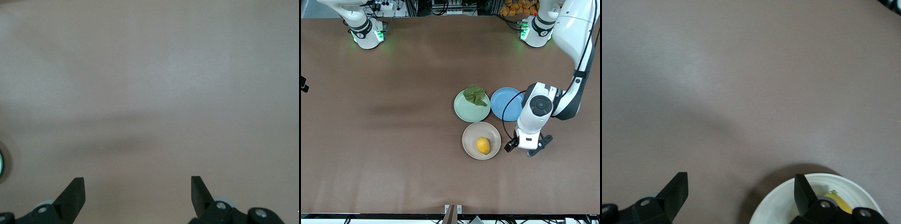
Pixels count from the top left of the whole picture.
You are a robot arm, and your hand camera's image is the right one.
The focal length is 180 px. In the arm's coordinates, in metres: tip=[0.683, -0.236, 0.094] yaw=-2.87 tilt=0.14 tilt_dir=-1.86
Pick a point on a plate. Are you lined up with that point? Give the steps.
Plate: pixel (784, 207)
Where the gripper would land: (741, 159)
Offset right in the image ≈ 0.061 m
Offset up in the image ≈ -0.068 m
Image right, in the arm's axes = (cos(yaw), sin(yaw)) = (cos(-2.87), sin(-2.87)) = (-0.963, -0.268)
Image up, in the arm's axes = (-sin(yaw), cos(yaw)) = (0.268, -0.963)
Move = offset right × image right + offset up × image up = 0.061 × (-0.963, -0.268) + (-0.068) × (0.268, -0.963) = (-0.077, 0.049) m
New position = tip + move = (0.683, -0.236) + (-0.077, 0.049) = (0.606, -0.187) m
Length of the move = √((-0.077)² + 0.049²) = 0.091 m
Lined up (within 0.02 m)? 0.091 ≥ 0.02, so no
